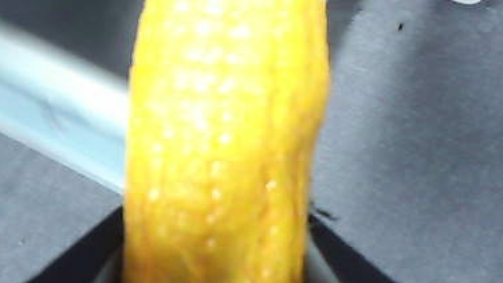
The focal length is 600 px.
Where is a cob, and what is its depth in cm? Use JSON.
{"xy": [228, 134], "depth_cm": 9.2}
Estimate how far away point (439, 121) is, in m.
0.316
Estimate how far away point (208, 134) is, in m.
0.092
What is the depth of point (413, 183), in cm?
31.0
